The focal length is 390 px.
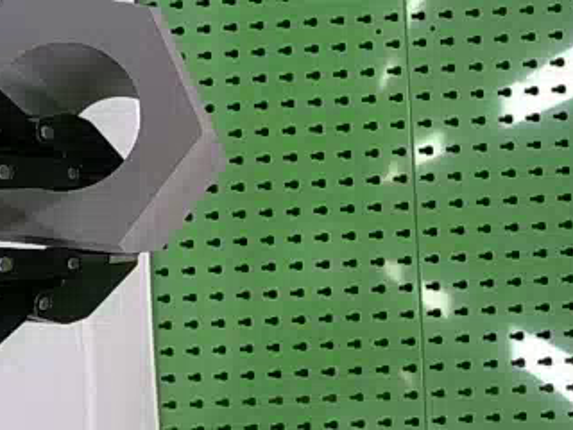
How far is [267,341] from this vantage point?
745mm

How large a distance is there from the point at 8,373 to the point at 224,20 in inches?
27.45

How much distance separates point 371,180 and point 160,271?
45.5 cm

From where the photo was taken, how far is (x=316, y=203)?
2.451ft

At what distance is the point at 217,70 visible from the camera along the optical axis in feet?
2.49

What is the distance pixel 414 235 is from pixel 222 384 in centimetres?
46.8

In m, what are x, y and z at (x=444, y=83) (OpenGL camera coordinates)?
(0.307, 0.255, -0.742)

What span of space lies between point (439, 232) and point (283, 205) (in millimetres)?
303

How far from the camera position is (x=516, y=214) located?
73.1 centimetres

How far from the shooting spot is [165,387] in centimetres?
75.0

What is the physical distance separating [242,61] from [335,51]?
0.18 meters

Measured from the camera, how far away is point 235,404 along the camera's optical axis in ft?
2.44

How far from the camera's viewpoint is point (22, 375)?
1.770 feet

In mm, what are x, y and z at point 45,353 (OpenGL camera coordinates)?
(-341, -197, -546)

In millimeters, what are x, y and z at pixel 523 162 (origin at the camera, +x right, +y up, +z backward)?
(456, 102, -732)

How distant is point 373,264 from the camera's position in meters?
0.77

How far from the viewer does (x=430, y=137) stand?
74.1 cm

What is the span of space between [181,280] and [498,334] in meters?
0.62
